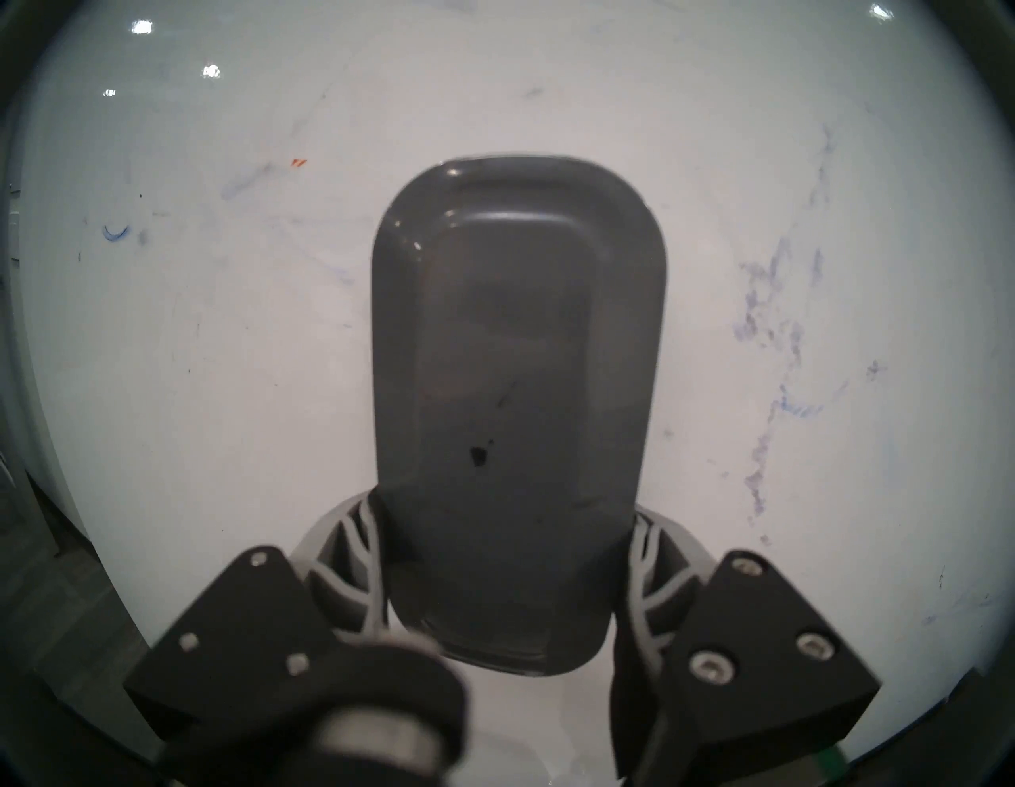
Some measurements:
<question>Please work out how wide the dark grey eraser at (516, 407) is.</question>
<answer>5.9cm</answer>
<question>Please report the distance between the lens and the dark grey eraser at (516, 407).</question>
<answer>7.6cm</answer>
